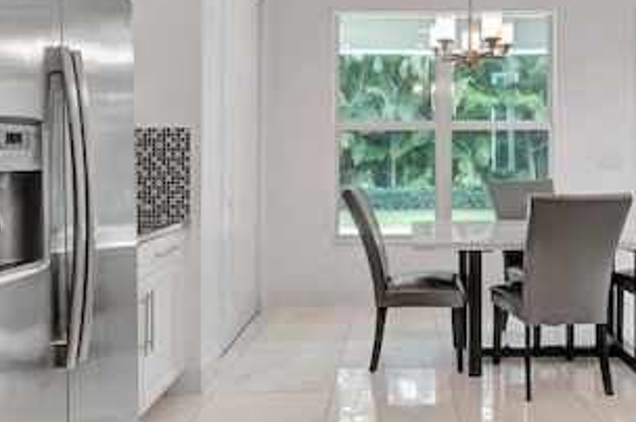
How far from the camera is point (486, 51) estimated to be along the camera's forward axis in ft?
12.0

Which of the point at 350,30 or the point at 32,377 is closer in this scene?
the point at 32,377

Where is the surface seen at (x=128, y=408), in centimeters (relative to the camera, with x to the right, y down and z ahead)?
(-57, 61, 217)

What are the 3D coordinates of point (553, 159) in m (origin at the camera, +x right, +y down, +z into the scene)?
(1.84, -0.40, 4.89)

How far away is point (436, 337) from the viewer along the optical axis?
4191mm

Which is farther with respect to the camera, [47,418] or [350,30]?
[350,30]

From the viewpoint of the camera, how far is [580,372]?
343 cm

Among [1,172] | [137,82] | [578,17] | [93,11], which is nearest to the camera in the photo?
[1,172]

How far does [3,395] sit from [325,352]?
2628mm

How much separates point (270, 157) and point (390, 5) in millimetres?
1507

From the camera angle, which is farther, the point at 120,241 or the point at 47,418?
the point at 120,241

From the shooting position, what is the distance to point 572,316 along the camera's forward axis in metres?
3.08

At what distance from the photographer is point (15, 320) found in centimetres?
154

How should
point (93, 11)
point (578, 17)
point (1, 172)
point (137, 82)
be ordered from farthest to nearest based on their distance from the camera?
point (578, 17), point (137, 82), point (93, 11), point (1, 172)

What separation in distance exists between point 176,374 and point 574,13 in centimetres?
380

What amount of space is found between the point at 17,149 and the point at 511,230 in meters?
2.72

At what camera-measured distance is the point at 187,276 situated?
3336mm

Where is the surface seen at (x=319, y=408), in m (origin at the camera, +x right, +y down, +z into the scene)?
(0.02, 0.91, 3.14)

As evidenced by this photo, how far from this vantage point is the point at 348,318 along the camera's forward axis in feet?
15.6

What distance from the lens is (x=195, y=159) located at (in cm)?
335

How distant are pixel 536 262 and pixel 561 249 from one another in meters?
0.13

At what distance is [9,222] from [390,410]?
199cm

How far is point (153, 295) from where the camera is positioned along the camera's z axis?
2980 millimetres
